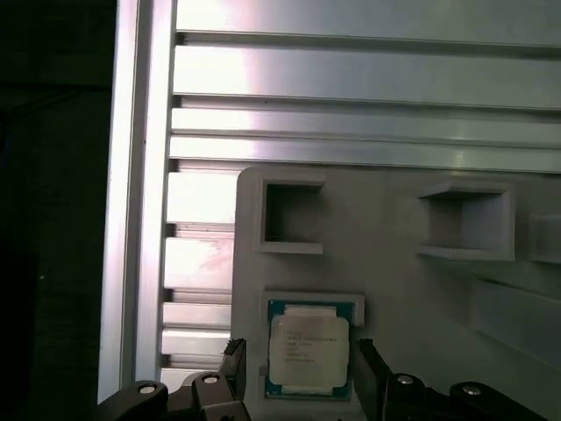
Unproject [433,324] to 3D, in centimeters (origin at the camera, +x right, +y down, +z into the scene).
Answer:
(9.0, 6.4, 20.3)

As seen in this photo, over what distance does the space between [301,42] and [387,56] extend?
0.05 metres

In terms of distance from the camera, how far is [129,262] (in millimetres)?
211

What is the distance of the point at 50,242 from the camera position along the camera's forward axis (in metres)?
1.03

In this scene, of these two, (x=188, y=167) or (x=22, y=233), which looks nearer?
(x=188, y=167)

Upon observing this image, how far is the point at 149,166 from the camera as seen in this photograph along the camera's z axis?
21.3 centimetres

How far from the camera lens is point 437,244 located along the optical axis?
203 millimetres

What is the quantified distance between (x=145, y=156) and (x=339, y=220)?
12.5 centimetres

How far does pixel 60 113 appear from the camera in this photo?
1042 millimetres

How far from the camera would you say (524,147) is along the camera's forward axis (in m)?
0.21

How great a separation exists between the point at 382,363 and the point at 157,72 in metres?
0.20

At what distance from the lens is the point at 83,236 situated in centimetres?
103.3

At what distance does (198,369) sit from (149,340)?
0.113 feet

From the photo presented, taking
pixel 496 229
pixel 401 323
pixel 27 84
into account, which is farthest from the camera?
pixel 27 84

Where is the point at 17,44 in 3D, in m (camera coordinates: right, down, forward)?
(-0.803, -0.523, 1.052)

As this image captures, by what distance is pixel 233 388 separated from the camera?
0.373 feet

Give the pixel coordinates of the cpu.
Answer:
(307,350)

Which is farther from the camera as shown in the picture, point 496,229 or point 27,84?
point 27,84
